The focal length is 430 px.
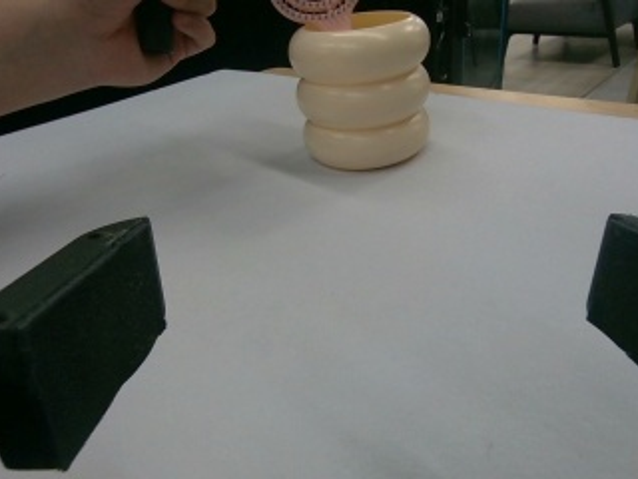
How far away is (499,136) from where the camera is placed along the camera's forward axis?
35.3cm

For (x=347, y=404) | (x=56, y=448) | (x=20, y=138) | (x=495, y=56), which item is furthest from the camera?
(x=495, y=56)

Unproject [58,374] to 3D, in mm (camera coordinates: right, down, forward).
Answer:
(-36, 19, 63)

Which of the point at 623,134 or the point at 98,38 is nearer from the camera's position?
the point at 98,38

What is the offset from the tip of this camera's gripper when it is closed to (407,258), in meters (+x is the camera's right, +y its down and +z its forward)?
(0.033, 0.004, 0.124)

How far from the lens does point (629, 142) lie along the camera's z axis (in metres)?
0.311

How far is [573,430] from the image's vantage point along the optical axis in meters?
0.141

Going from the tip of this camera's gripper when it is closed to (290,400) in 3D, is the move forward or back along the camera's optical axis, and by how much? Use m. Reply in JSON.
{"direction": "forward", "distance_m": 0.060}

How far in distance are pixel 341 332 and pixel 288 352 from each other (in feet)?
0.084

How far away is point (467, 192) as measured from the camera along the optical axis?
0.931 ft

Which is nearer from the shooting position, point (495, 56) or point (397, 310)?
point (397, 310)

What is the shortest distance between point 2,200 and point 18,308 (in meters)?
0.394

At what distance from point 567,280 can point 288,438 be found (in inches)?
5.78

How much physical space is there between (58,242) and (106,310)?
27.2cm

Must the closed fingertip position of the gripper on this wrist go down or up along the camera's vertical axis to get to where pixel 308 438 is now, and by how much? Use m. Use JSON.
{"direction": "down", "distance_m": 0.065}

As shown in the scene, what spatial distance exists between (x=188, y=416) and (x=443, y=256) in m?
0.145

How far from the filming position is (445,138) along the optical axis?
1.202 ft

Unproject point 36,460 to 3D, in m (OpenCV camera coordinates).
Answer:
(-0.040, 0.031, 0.063)

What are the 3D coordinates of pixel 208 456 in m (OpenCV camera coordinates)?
(-0.039, 0.078, 0.158)

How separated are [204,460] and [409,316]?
10.3 cm

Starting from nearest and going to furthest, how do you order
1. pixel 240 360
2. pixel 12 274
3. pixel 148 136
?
pixel 240 360 → pixel 12 274 → pixel 148 136

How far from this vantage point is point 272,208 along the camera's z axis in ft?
1.002

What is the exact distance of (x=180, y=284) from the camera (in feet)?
0.812

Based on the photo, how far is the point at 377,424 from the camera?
0.512 feet

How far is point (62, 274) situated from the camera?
68 millimetres

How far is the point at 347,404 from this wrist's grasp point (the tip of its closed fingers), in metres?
0.078

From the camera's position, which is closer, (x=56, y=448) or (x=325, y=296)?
(x=56, y=448)
